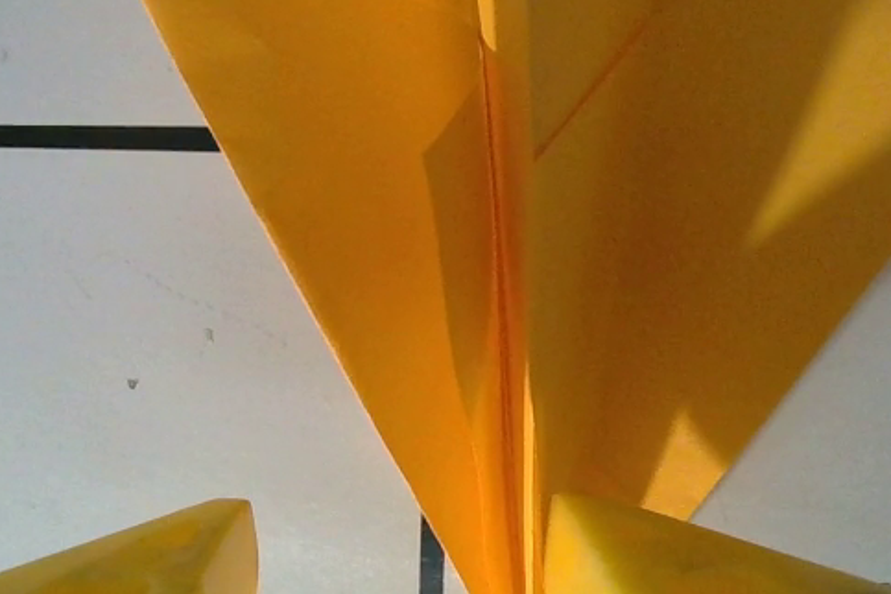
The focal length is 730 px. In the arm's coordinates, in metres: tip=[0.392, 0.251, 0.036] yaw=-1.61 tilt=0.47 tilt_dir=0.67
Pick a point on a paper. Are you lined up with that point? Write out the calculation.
Paper: pixel (585, 106)
Going straight down, the gripper lands at: (415, 507)
Offset right in the picture ≈ 0.022 m
Offset up in the picture ≈ 0.054 m
Picture right, in the arm's axes = (cos(yaw), sin(yaw)) = (cos(-1.61), sin(-1.61)) = (-0.039, -0.999)
Picture up, in the arm's axes = (-sin(yaw), cos(yaw)) = (0.999, -0.039)
Move = offset right · picture right + offset up · picture up = 0.022 · (-0.039, -0.999) + 0.054 · (0.999, -0.039) = (0.053, -0.024) m
Goal = tip + move = (0.392, 0.251) + (0.053, -0.024) = (0.445, 0.227) m
Distance to move = √(0.053² + (-0.024)²) = 0.058 m
Lined up (within 0.02 m)? 0.058 ≥ 0.02, so no
